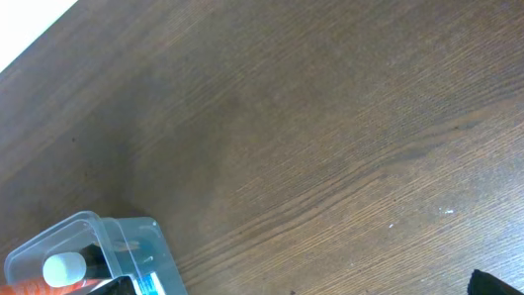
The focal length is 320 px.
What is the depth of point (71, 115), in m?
0.441
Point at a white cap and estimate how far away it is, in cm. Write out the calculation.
Location: (65, 265)
Edges: (60, 253), (68, 284)
Span in the image = √((68 − 60)² + (284 − 253)²) = 32 px
Actual span ≈ 3.0 cm
Depth = focal length × actual span ÷ span in the image = 320 × 3.0 ÷ 32 = 30.0 cm
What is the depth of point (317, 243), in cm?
34.4
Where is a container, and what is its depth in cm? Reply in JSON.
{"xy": [129, 238], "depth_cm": 33.7}
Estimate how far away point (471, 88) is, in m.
0.308
